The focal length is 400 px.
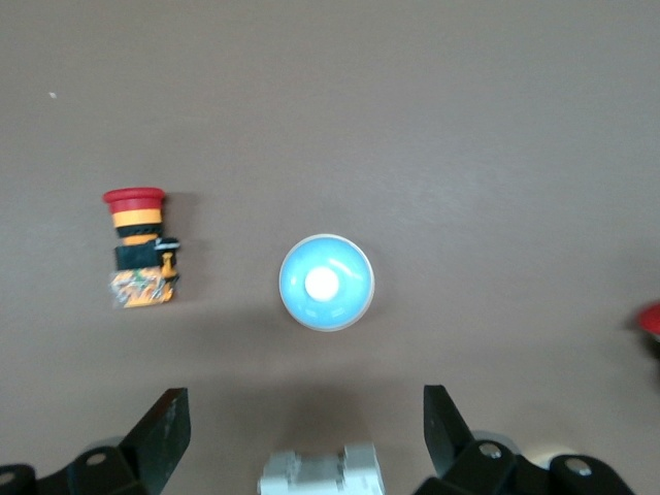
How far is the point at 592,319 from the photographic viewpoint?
27.1 centimetres

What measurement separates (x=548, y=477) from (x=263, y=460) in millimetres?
228

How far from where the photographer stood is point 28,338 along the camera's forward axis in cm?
29.0

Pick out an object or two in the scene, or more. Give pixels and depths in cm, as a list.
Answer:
- white block [320, 474]: 25.3 cm

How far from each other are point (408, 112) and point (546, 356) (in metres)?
0.194

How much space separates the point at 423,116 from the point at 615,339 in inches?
7.98

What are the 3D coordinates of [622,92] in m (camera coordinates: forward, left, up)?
(0.273, -0.200, 0.108)

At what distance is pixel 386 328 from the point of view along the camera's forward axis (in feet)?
0.915

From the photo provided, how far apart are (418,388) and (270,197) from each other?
169 millimetres

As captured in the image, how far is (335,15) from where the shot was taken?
28.4 centimetres

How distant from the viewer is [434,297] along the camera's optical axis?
10.93 inches

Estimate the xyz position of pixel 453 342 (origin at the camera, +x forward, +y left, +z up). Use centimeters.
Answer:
(27.6, -8.4, -6.5)

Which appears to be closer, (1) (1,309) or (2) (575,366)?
(2) (575,366)

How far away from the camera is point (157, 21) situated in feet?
0.952

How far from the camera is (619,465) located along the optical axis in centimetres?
26.9

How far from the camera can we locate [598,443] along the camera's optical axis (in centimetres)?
27.0

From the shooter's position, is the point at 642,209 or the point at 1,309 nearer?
the point at 642,209
